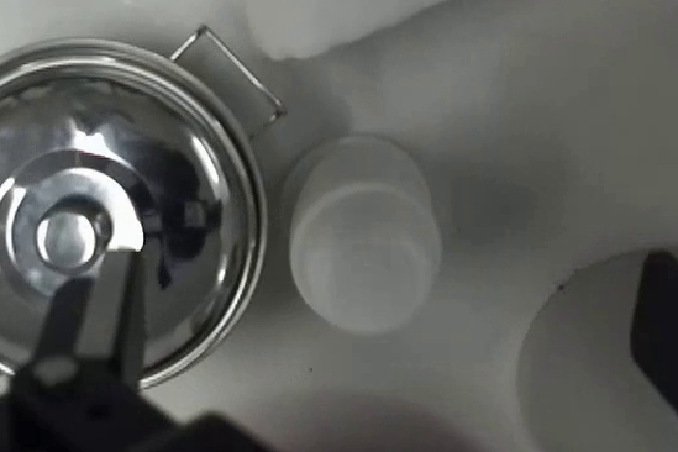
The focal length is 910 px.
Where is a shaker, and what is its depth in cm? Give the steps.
Position in the image: (366, 250)
Edge pixels: (287, 235), (441, 235)
Span in pixels = 441 - 287 = 154 px
Physical span ≈ 3.7 cm
Depth = focal length × physical span / span in pixels = 910 × 3.7 / 154 = 21.9 cm
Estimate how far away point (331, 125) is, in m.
0.273
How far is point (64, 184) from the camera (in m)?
0.238
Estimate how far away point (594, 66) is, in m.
0.265
